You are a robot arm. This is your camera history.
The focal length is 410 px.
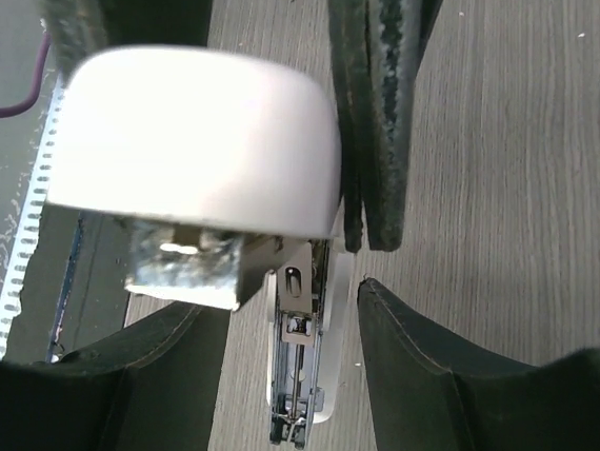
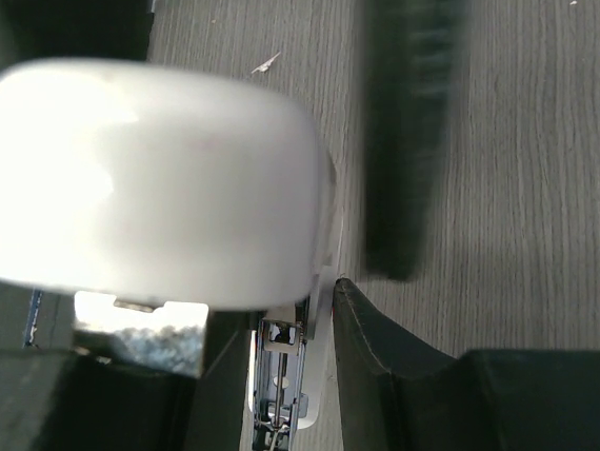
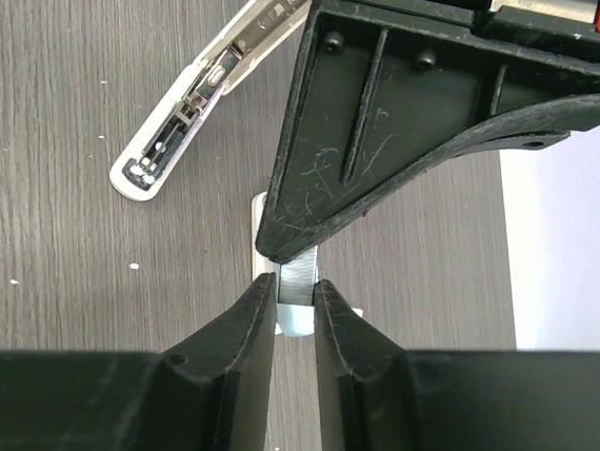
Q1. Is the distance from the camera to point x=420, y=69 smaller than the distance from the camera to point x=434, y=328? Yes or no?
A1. Yes.

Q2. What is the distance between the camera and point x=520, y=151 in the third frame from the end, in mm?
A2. 244

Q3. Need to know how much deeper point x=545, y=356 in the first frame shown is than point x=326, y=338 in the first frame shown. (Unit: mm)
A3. 76

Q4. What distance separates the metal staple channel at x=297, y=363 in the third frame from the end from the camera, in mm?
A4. 141

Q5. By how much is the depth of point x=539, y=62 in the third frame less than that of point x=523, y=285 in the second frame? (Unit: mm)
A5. 96

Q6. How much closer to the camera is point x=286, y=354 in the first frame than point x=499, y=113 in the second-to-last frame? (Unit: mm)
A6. 92

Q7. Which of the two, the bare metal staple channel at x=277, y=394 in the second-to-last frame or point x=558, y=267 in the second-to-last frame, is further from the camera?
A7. point x=558, y=267 in the second-to-last frame

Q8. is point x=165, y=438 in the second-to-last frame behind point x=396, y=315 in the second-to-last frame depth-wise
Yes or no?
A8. No.

